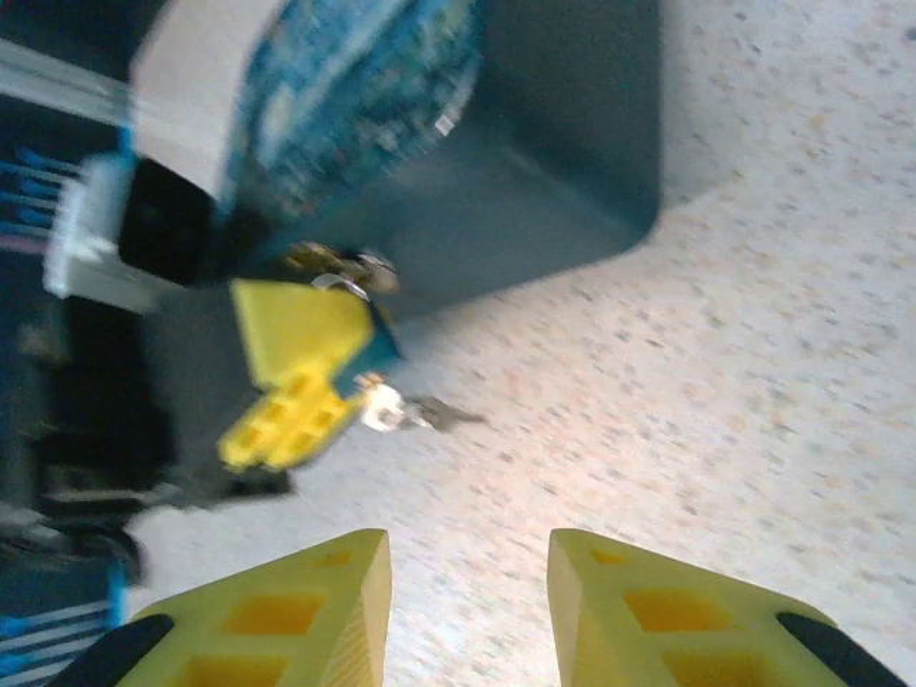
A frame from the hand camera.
Out of the tiny thin dark metal key at pixel (432, 415) and the padlock at pixel (341, 266), the one positioned farther from the gripper's fingertips is the tiny thin dark metal key.
the depth move for the tiny thin dark metal key at pixel (432, 415) to reach the blue-and-yellow swirl-painted rectangular tin box at pixel (357, 93), relative to the camera, is closer
Increasing the gripper's distance from the blue-and-yellow swirl-painted rectangular tin box at pixel (357, 93) requires a lateral move to the right.
Sliding the blue-and-yellow swirl-painted rectangular tin box at pixel (357, 93) over to the tiny thin dark metal key at pixel (432, 415) would move it in the image in this vertical direction: down.
